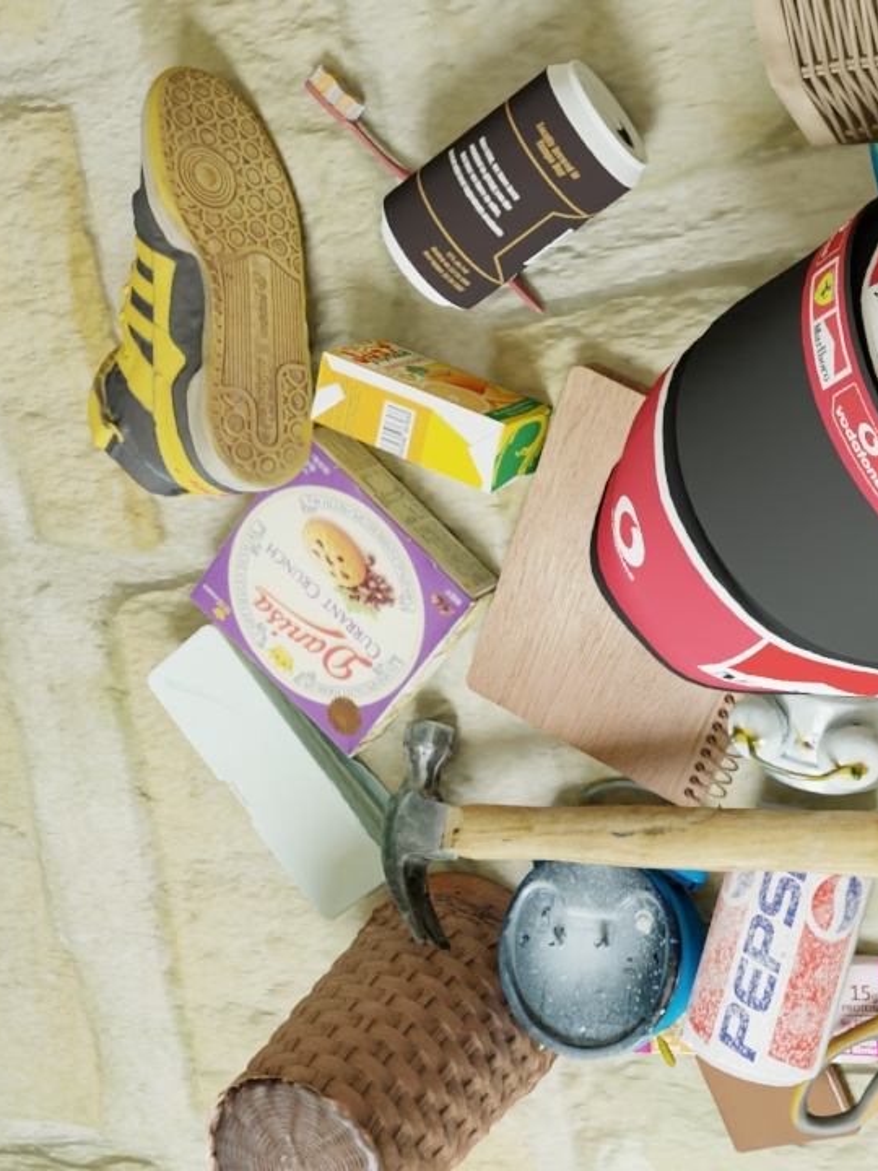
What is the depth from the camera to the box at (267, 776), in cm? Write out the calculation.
Opposite edges: (183, 643), (383, 884)
Real span across the line of sight ≈ 19.9 cm
Span in pixels = √((383 − 183)² + (884 − 643)²) = 313 px
Focal length ≈ 1490 px
Depth = focal length × real span ÷ span in pixels = 1490 × 19.9 ÷ 313 = 94.7 cm
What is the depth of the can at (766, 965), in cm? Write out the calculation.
Opposite edges: (807, 872), (750, 1082)
Real span across the line of sight ≈ 11.9 cm
Span in pixels = √((807 − 750)² + (1082 − 872)²) = 218 px
Depth = focal length × real span ÷ span in pixels = 1490 × 11.9 ÷ 218 = 81.3 cm
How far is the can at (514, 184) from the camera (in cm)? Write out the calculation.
Opposite edges: (401, 272), (621, 106)
Real span across the line of sight ≈ 14.0 cm
Span in pixels = √((621 − 401)² + (272 − 106)²) = 276 px
Depth = focal length × real span ÷ span in pixels = 1490 × 14.0 ÷ 276 = 75.6 cm
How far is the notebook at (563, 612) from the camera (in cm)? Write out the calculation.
Opposite edges: (602, 371), (602, 764)
Real span across the line of sight ≈ 21.9 cm
Span in pixels = 764 − 371 = 393 px
Depth = focal length × real span ÷ span in pixels = 1490 × 21.9 ÷ 393 = 83.0 cm
